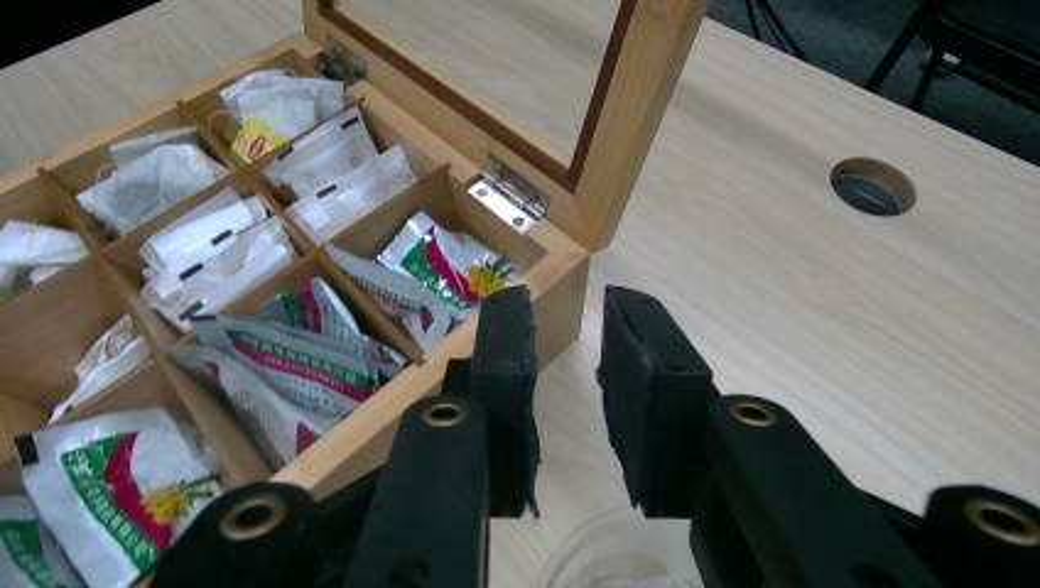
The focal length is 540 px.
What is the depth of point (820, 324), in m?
0.28
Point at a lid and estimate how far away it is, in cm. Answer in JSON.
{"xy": [560, 64], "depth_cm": 40.4}
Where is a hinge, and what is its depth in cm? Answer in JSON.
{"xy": [511, 197], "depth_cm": 23.6}
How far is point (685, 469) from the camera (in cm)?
7.9
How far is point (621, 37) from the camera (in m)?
0.17
